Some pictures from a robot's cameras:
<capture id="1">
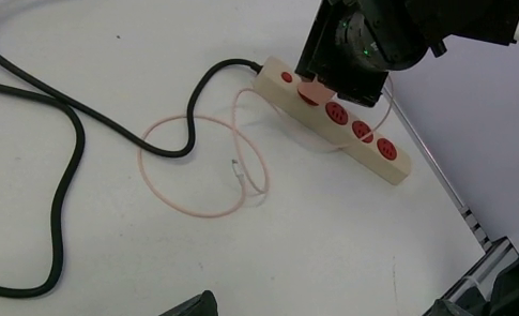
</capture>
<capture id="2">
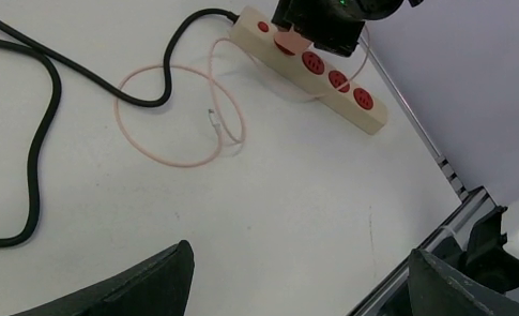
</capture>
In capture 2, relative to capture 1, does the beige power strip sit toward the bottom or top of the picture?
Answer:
top
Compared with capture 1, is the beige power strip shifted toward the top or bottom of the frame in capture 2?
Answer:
top
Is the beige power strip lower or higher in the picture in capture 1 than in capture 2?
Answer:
lower
